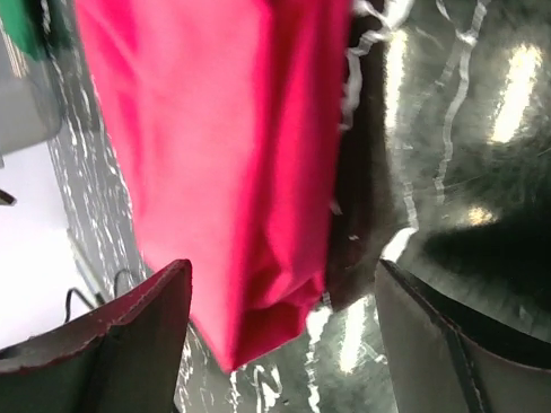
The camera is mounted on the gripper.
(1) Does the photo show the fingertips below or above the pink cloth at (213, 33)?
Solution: below
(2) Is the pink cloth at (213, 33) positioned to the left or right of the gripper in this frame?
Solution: left
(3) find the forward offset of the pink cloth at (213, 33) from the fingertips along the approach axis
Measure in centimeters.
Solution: 5.6 cm
